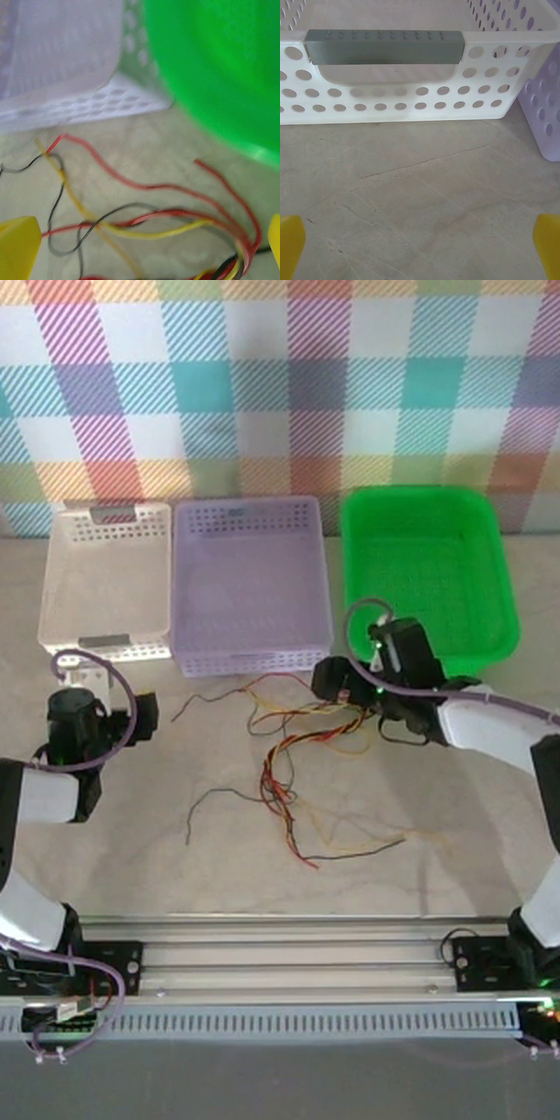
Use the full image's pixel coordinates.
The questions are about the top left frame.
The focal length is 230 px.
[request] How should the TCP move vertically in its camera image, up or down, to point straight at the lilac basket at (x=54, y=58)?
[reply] up
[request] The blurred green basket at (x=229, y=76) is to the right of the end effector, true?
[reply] yes
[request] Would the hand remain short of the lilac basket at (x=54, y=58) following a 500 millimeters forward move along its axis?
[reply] no
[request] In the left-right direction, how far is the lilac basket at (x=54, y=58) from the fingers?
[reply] left by 113 millimeters
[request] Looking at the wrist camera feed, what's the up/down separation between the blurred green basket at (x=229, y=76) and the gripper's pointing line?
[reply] up by 59 millimeters
